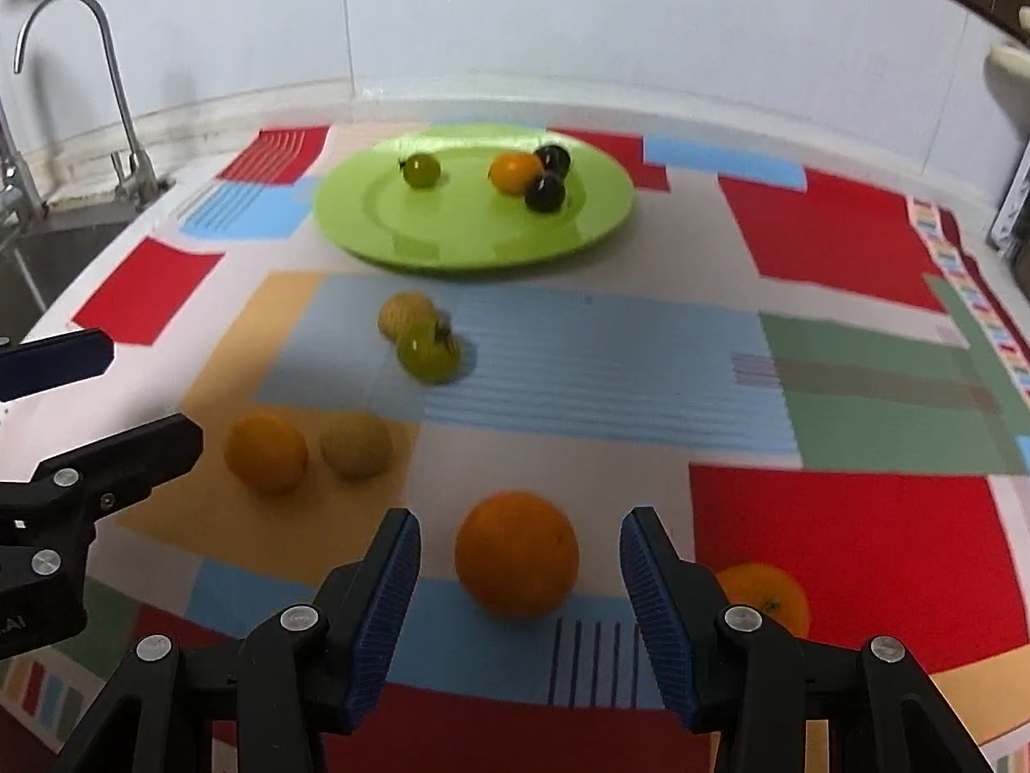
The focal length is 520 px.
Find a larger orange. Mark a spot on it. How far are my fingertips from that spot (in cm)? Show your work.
Where the fingertips would meet: at (524, 523), depth ≈ 12.9 cm
Larger orange: at (517, 553), depth ≈ 14.0 cm
Forward = object depth - fingertip depth = 14.0 - 12.9 = 1.1 cm
Right of the fingertips ≈ -0.2 cm
Down from the fingertips ≈ 1.2 cm
Straight-line distance = sqrt(forward^2 + right^2 + down^2) = sqrt(1.1^2 + (-0.2)^2 + 1.2^2) = 1.6 cm
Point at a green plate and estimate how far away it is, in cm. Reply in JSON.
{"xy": [597, 225], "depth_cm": 29.7}
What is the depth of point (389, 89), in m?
0.418
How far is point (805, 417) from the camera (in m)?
0.220
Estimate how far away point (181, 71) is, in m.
0.394
